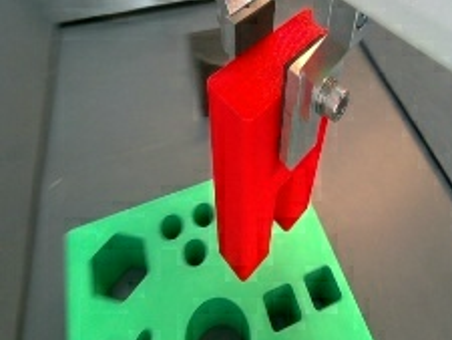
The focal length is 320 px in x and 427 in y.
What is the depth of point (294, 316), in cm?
28.4
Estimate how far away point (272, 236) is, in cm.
29.7
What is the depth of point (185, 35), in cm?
53.3
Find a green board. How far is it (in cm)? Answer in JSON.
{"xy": [149, 284], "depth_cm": 27.1}
